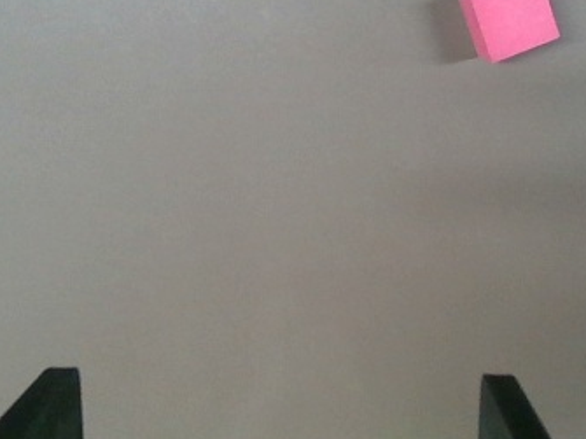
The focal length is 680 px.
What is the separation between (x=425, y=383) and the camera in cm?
71.5

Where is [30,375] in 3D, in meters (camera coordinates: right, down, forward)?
(-0.279, 0.164, 0.751)

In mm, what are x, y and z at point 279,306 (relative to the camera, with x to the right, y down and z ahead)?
(-13, 87, 701)

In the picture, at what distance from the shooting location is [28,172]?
0.677 m

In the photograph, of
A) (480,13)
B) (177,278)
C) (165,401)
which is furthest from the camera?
(165,401)

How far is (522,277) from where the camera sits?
66.9 centimetres

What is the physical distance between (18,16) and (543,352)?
2.000ft

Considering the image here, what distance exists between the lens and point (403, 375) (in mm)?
714

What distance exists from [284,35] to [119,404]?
42.9 centimetres

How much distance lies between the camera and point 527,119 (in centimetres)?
61.9

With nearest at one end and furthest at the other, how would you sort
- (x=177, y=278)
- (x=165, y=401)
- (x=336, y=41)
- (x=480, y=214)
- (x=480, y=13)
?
(x=480, y=13)
(x=336, y=41)
(x=480, y=214)
(x=177, y=278)
(x=165, y=401)

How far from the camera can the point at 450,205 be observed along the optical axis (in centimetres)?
65.2

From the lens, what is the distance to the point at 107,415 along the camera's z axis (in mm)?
759

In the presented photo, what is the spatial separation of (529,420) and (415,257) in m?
0.547

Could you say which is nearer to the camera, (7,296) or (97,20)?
(97,20)

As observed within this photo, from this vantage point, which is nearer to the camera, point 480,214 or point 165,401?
point 480,214

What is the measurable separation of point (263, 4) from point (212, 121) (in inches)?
4.74

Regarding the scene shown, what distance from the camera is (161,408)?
2.463 ft

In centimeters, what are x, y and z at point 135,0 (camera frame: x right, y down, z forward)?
(-14.5, -20.2, 61.5)

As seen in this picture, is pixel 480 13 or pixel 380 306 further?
pixel 380 306

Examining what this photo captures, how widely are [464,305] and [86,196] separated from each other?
15.41 inches

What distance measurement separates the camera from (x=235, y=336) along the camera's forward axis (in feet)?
2.349

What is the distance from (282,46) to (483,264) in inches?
11.39
